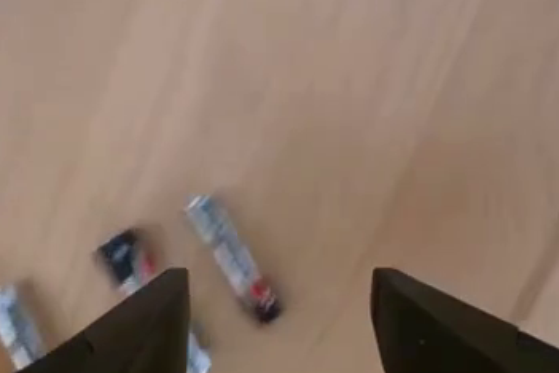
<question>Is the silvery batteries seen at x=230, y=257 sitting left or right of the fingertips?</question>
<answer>I'm going with left.</answer>
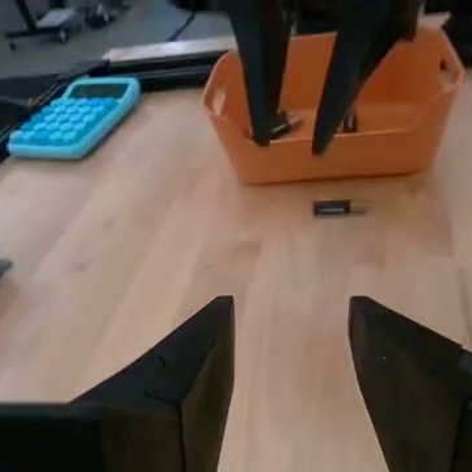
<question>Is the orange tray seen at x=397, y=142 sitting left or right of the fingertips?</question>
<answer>I'm going with right.</answer>
